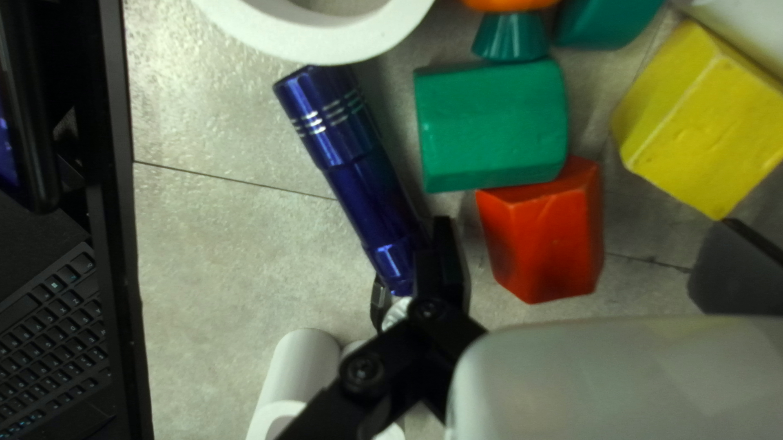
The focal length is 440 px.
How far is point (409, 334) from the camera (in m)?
0.105
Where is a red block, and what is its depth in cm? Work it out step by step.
Position in the image: (542, 236)
Edge pixels: (487, 246), (602, 219)
Apparent size = √((602 − 487)² + (246 − 219)²) = 118 px
True size ≈ 3.8 cm
Depth = focal length × true size / apparent size = 440 × 3.8 / 118 = 14.2 cm
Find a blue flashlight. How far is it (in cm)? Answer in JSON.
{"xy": [355, 179], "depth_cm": 14.2}
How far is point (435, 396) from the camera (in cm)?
11.1
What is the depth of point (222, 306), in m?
0.196
